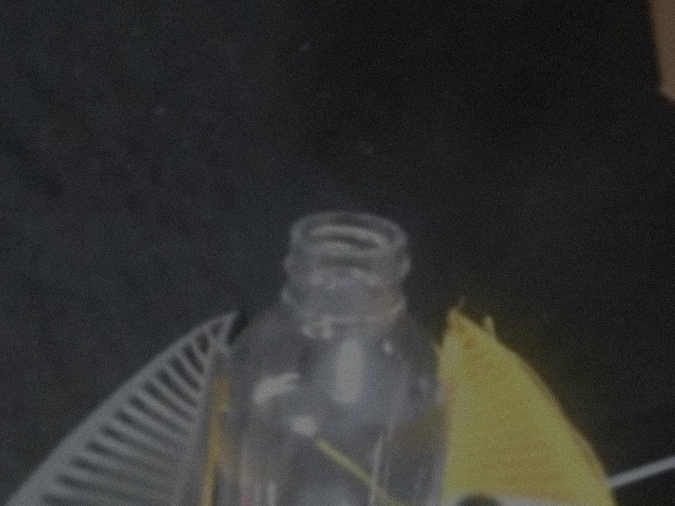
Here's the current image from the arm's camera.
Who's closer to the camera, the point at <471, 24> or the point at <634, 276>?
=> The point at <471, 24>
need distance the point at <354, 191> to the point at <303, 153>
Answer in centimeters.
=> 1.8cm
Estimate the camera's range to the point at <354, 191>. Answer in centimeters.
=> 16.8cm
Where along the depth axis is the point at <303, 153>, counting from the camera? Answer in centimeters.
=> 16.3cm
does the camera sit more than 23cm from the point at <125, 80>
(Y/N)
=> N
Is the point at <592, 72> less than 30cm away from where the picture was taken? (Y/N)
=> Y
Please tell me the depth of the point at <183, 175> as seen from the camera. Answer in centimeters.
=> 16.5cm
